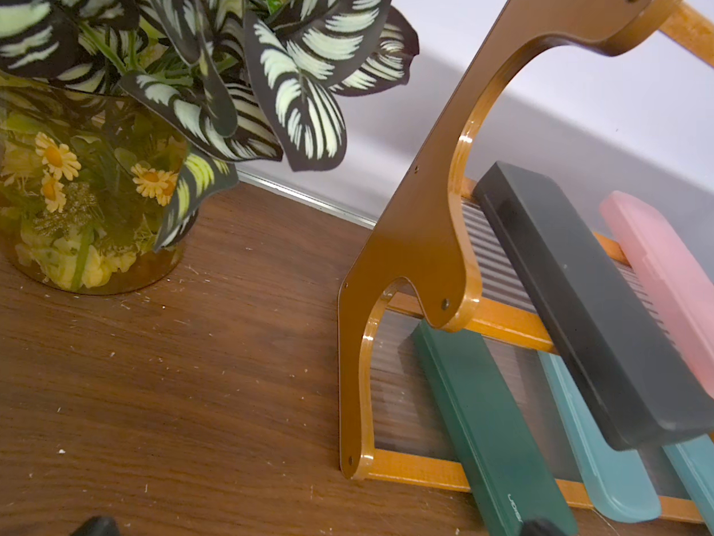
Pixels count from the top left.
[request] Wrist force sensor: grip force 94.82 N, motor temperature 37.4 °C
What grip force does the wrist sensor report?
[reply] 94.82 N
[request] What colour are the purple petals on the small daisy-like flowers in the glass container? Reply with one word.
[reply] Orange
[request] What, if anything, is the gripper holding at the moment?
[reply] The gripper isn't holding anything.
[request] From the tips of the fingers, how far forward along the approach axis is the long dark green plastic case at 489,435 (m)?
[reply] Looks like 0.18 meters.
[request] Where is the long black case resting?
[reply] On the rack's upper shelf
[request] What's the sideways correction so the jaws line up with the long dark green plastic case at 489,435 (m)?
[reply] For the long dark green plastic case at 489,435: 0.13 meters right.
